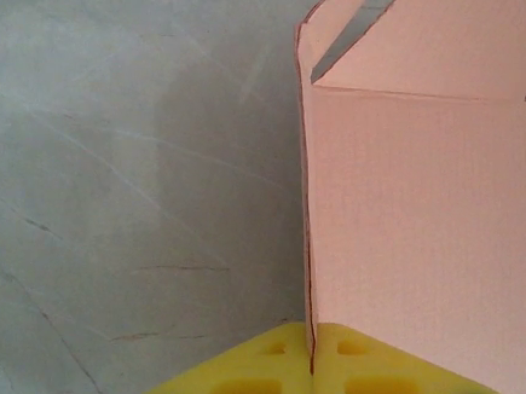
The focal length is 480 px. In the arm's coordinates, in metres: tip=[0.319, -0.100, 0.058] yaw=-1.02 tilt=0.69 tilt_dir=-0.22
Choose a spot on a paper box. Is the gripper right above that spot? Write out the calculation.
Paper box: pixel (504, 232)
Where the gripper would land: (236, 304)
Error right in the picture ≈ 0.096 m
Error up in the picture ≈ 0.014 m
Picture right, in the arm's axes = (cos(yaw), sin(yaw)) = (cos(-1.02), sin(-1.02)) = (0.523, -0.852)
Picture up, in the arm's axes = (-sin(yaw), cos(yaw)) = (0.852, 0.523)
Move = error right × picture right + error up × picture up = 0.096 × (0.523, -0.852) + 0.014 × (0.852, 0.523) = (0.062, -0.074) m
Target = tip + move = (0.319, -0.100) + (0.062, -0.074) = (0.381, -0.174) m
Length of the move = √(0.062² + (-0.074)²) = 0.097 m
Lined up (within 0.02 m)? 0.097 ≥ 0.02, so no
